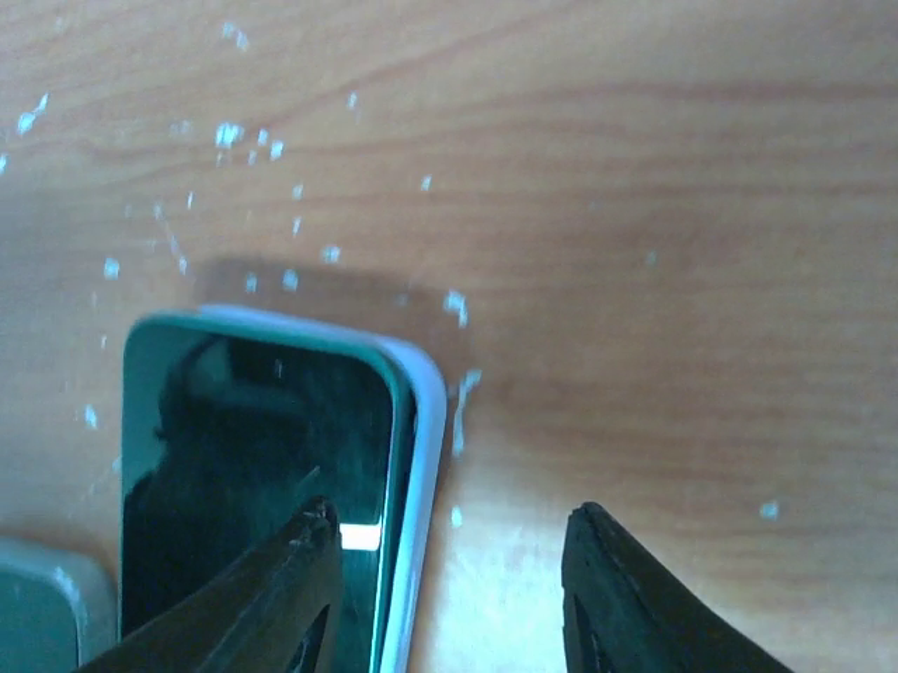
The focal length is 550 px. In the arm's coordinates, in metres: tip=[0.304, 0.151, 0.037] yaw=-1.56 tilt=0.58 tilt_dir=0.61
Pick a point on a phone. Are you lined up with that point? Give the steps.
Phone: pixel (257, 412)
Spot straight below the gripper: (502, 477)
Error right in the picture ≈ -0.049 m
Error up in the picture ≈ 0.016 m
Picture right, in the arm's axes = (cos(yaw), sin(yaw)) = (cos(-1.56), sin(-1.56)) = (0.011, -1.000)
Picture up, in the arm's axes = (-sin(yaw), cos(yaw)) = (1.000, 0.011)
Move = error right × picture right + error up × picture up = -0.049 × (0.011, -1.000) + 0.016 × (1.000, 0.011) = (0.015, 0.049) m
Target = tip + move = (0.304, 0.151) + (0.015, 0.049) = (0.319, 0.200) m
Length of the move = √(0.015² + 0.049²) = 0.051 m
Lined up (within 0.02 m)? 0.051 ≥ 0.02, so no
